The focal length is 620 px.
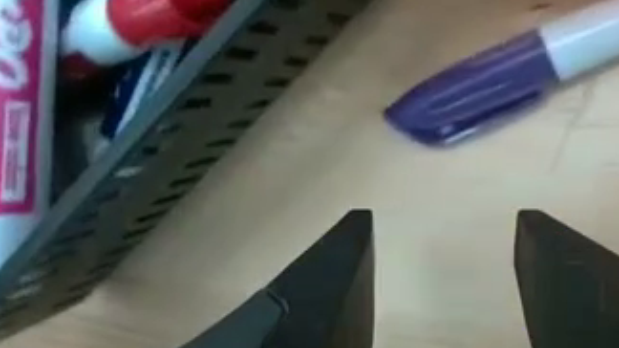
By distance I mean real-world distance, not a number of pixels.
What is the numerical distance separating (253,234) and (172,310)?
0.03m

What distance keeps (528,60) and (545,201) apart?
31mm

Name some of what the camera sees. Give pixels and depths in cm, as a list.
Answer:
- purple-capped marker (595, 35): 11.5 cm

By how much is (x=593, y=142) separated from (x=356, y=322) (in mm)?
72

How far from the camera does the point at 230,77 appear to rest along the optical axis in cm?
12.8

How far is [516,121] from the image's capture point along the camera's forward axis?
0.434 ft

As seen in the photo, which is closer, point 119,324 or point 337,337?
point 337,337

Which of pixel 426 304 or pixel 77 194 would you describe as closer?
pixel 77 194

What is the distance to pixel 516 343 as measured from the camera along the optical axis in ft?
0.43

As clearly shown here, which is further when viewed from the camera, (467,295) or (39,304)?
(39,304)

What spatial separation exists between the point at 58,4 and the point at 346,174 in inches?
3.05

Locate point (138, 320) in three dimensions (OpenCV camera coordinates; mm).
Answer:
(-47, 41, 185)

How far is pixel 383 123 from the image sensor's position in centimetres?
14.8

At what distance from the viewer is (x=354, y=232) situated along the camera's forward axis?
3.78 inches

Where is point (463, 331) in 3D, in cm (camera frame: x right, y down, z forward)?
(3.4, 3.5, 13.8)

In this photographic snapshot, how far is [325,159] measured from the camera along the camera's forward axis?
0.16 metres

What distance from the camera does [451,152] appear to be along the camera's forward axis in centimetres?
14.0

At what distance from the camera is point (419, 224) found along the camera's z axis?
14.3cm
